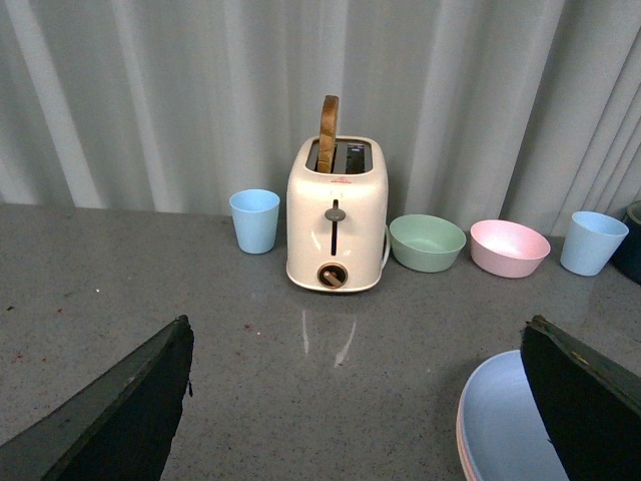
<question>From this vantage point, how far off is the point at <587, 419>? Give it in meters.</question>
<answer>0.078 meters</answer>
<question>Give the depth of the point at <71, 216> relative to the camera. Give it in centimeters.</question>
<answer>74.8 centimeters</answer>
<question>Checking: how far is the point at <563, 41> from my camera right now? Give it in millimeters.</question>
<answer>574 millimeters</answer>
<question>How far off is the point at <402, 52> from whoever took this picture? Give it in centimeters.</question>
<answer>60.3 centimeters</answer>
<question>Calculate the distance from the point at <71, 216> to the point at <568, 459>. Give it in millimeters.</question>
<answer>851 millimeters</answer>
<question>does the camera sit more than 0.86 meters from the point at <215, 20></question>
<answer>nope</answer>
